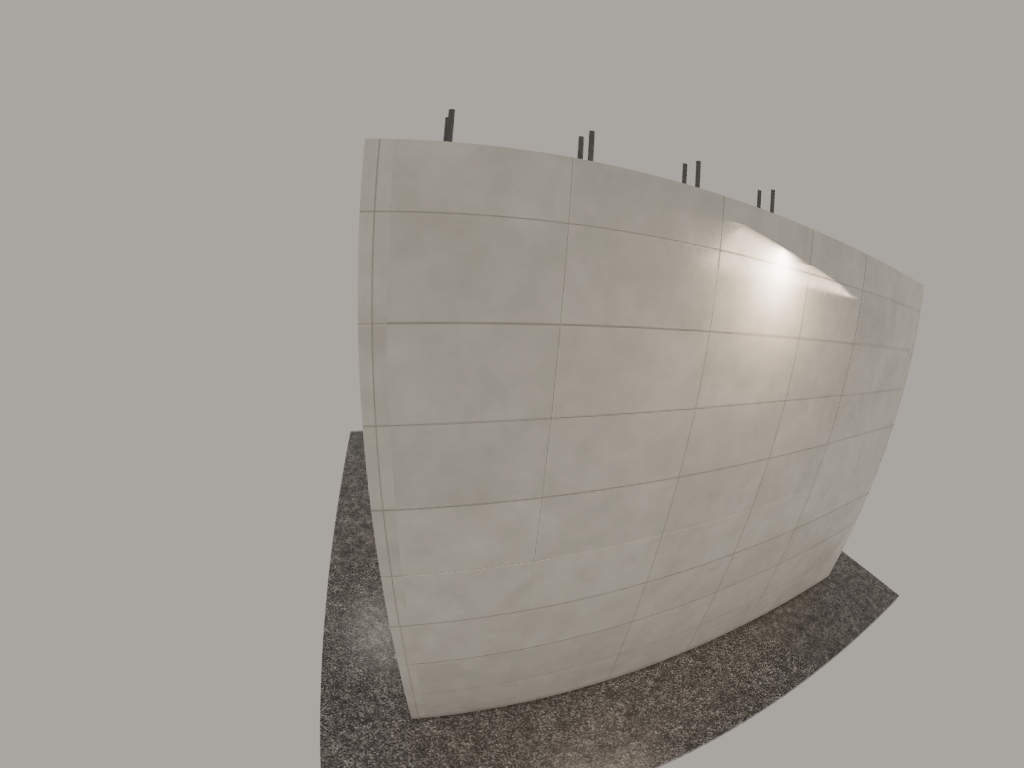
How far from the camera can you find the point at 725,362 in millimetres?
1445

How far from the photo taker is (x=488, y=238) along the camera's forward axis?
3.518 ft

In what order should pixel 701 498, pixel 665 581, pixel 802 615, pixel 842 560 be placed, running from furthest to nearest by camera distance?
1. pixel 842 560
2. pixel 802 615
3. pixel 665 581
4. pixel 701 498

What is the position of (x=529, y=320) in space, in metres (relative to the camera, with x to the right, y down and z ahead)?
(0.050, -0.183, 1.179)

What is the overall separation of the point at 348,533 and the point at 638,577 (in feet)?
8.273

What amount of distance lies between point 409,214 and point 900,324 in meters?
2.989

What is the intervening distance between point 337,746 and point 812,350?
10.232 ft

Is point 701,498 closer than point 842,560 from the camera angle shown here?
Yes

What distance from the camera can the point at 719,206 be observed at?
1232 millimetres

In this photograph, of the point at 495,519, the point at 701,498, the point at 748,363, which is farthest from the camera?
the point at 701,498

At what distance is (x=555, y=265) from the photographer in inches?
45.18

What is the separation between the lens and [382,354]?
109.3 centimetres

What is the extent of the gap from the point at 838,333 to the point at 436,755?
2.990 meters

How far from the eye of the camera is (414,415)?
3.849 ft

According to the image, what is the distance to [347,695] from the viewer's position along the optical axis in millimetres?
1762

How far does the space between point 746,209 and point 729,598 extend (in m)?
2.211

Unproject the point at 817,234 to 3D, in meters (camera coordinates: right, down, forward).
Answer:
(1.364, -0.667, 1.407)

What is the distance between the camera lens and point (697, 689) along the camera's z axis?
6.169 ft

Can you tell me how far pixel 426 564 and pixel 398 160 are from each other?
1.294 metres

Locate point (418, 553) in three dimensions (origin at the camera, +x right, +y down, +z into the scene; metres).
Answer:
(-0.326, 0.590, 1.332)

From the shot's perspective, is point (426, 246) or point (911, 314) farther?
point (911, 314)

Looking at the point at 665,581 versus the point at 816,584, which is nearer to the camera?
the point at 665,581

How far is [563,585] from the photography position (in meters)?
1.581
